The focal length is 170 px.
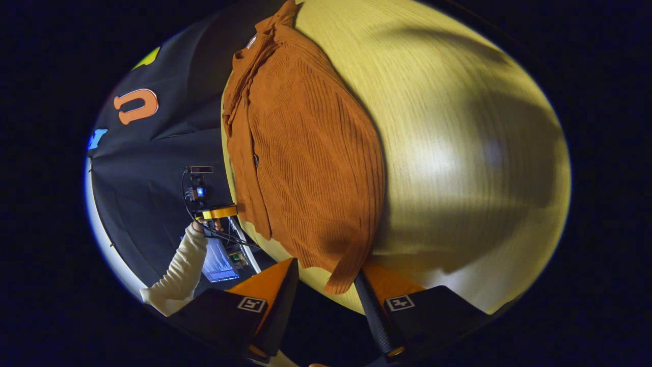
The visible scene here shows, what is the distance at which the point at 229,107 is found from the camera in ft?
1.035

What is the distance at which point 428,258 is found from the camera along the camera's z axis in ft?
0.280

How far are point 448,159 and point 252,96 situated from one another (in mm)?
294

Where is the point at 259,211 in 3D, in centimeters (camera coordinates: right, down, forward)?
(-12.8, 5.1, 28.9)

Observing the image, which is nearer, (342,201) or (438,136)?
(438,136)

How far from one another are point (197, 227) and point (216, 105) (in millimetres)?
698

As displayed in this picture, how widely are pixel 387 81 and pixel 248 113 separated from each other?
0.812 ft

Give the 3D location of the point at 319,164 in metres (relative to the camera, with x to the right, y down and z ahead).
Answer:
(-0.006, -0.021, 0.130)

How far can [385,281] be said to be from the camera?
84 mm

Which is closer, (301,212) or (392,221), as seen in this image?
(392,221)

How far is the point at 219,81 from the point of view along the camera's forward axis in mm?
442

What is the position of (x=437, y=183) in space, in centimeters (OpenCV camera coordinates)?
(6.2, -0.3, 7.6)

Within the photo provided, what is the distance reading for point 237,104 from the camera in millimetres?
295

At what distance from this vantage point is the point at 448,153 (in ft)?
0.221

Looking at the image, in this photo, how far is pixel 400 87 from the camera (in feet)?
0.247

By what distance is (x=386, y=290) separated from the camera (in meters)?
0.072

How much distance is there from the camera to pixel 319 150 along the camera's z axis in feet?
0.414

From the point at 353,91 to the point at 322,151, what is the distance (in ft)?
0.189

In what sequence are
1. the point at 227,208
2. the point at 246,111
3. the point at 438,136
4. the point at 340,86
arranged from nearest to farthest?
the point at 438,136, the point at 340,86, the point at 246,111, the point at 227,208

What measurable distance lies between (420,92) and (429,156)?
4.4cm

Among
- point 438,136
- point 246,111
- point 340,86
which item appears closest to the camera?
point 438,136

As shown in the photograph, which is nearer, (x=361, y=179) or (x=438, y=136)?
(x=438, y=136)

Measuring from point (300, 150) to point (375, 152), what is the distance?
0.244ft
